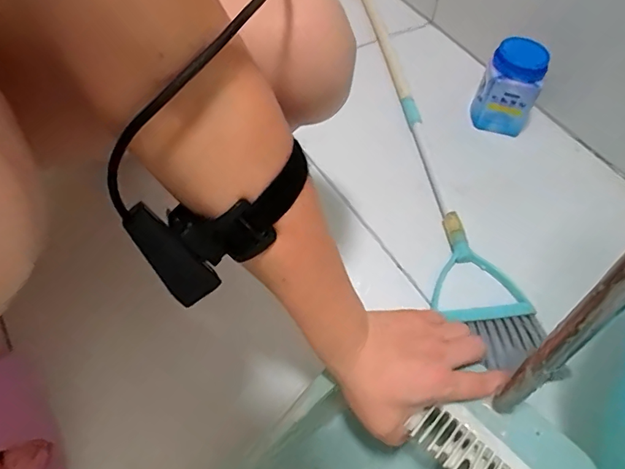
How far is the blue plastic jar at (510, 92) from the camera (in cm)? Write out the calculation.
Edges: (529, 38), (490, 132)
Actual span: about 15.2 cm
Span in pixels = sqrt((529 - 490)^2 + (132 - 38)^2) = 102 px
Focal length: about 470 px
Depth = focal length * actual span / span in pixels = 470 * 15.2 / 102 = 70.0 cm
